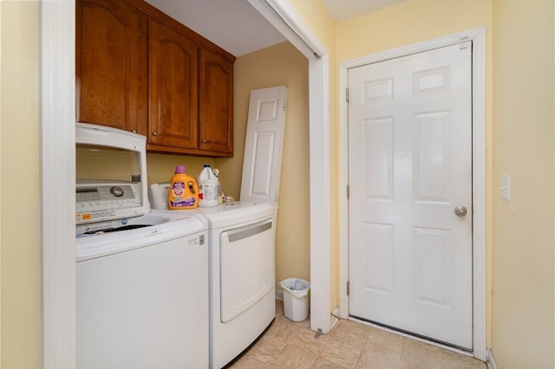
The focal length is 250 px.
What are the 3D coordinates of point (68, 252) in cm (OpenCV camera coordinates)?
(-47, 15, 56)

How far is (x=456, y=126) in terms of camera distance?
1622 mm

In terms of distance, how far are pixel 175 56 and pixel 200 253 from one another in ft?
4.91

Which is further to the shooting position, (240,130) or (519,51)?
(240,130)

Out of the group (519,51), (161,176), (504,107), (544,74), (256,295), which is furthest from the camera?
(161,176)

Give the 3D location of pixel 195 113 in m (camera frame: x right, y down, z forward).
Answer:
(-0.68, -0.58, 2.06)

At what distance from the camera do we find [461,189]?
162 cm

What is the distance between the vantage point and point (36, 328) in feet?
1.68

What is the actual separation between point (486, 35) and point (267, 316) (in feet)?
7.72

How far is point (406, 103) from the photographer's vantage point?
5.82 feet

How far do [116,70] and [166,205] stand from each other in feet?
3.00

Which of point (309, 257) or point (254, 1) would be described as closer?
point (254, 1)

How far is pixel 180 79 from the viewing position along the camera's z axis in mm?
1935

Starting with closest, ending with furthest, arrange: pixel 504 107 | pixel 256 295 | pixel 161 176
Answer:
pixel 504 107, pixel 256 295, pixel 161 176

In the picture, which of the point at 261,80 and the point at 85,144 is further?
the point at 261,80

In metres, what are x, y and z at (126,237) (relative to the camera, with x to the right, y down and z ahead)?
(-0.63, 0.22, 1.04)

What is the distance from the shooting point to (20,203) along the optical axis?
49 centimetres

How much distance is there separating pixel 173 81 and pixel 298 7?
1.04 m

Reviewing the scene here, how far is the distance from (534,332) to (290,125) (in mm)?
1941

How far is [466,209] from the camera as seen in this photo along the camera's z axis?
161cm

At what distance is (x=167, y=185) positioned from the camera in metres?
1.89

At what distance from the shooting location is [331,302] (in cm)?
193

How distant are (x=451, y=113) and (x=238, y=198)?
1889mm
